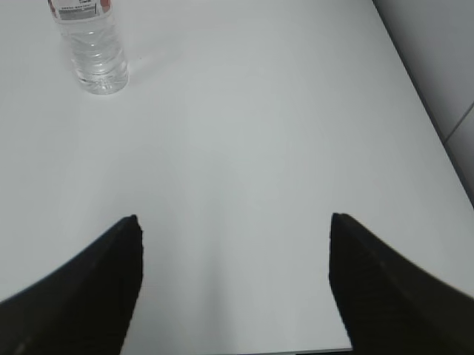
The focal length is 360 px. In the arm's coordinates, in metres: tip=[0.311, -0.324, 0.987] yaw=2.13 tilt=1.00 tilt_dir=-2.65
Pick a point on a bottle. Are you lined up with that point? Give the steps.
Bottle: at (86, 24)
Where the gripper would land, going straight down: (203, 338)
Gap right in the picture ≈ -0.134 m
Gap up in the picture ≈ 0.291 m
Picture right, in the arm's axes = (cos(yaw), sin(yaw)) = (cos(2.13), sin(2.13)) = (-0.531, 0.848)
Picture up, in the arm's axes = (-sin(yaw), cos(yaw)) = (-0.848, -0.531)
Move = gap right × picture right + gap up × picture up = -0.134 × (-0.531, 0.848) + 0.291 × (-0.848, -0.531) = (-0.176, -0.268) m
Target = tip + move = (0.311, -0.324) + (-0.176, -0.268) = (0.135, -0.592) m
Length of the move = √((-0.176)² + (-0.268)²) = 0.321 m
Lined up (within 0.02 m)? 0.321 ≥ 0.02, so no
